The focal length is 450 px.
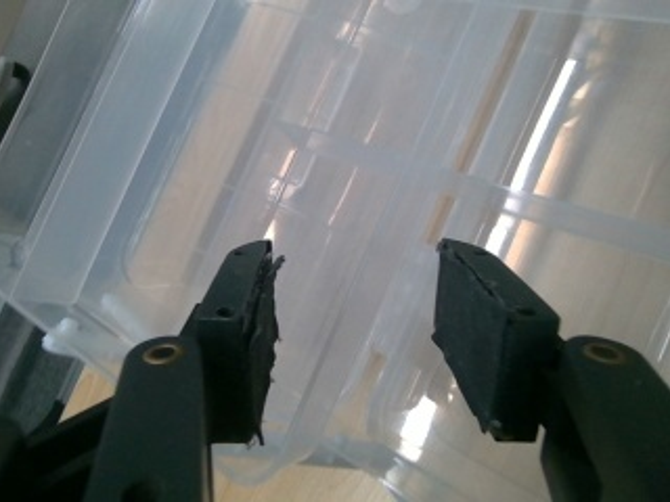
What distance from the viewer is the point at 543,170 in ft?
0.923

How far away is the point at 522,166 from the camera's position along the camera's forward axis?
28.6 centimetres

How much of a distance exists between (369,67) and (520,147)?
12.3 cm

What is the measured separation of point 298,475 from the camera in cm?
29.6

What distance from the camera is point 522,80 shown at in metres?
0.297

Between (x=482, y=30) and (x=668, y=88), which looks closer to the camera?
(x=668, y=88)

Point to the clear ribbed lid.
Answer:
(451, 126)

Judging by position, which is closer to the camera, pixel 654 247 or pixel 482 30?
pixel 654 247

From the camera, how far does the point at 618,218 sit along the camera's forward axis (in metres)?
0.262

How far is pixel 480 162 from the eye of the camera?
29.5 cm

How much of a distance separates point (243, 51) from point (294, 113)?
8.7cm

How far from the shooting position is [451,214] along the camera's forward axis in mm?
293

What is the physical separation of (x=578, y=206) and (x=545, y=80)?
8.5cm

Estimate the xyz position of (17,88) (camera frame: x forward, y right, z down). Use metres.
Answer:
(1.448, -1.065, -0.545)

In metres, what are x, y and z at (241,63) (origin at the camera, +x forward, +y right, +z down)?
(0.383, -0.080, -0.161)

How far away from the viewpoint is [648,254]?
0.833ft

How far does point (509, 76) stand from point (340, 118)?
117 millimetres

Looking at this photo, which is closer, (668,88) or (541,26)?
(668,88)
